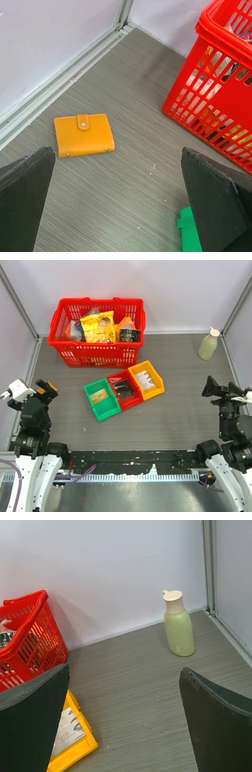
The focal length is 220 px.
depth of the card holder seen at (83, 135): 0.399m.
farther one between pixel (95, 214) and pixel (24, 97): Pixel (24, 97).
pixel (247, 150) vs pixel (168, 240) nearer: Pixel (168, 240).
